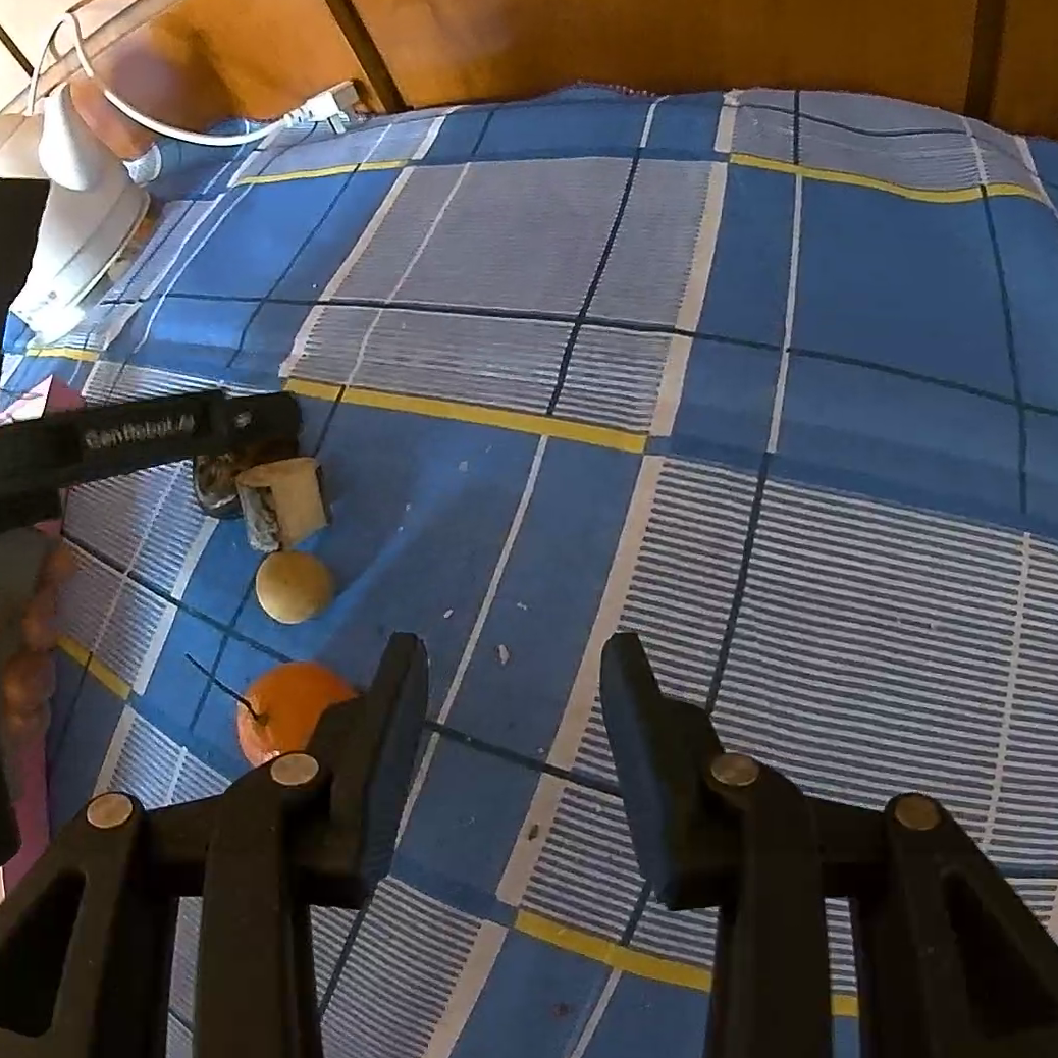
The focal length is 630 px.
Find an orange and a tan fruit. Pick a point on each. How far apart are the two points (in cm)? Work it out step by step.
Orange: pixel (293, 705), depth ≈ 16.7 cm
Tan fruit: pixel (293, 583), depth ≈ 20.3 cm
Gap in the image plane ≈ 3.3 cm
Depth gap = 20.3 - 16.7 = 3.6 cm
Straight-line distance = √(gap in the image plane² + depth gap²) = √(3.3² + 3.6²) = 4.9 cm
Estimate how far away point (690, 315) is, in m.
0.225
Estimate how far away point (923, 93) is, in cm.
24.4
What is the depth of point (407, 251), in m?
0.290
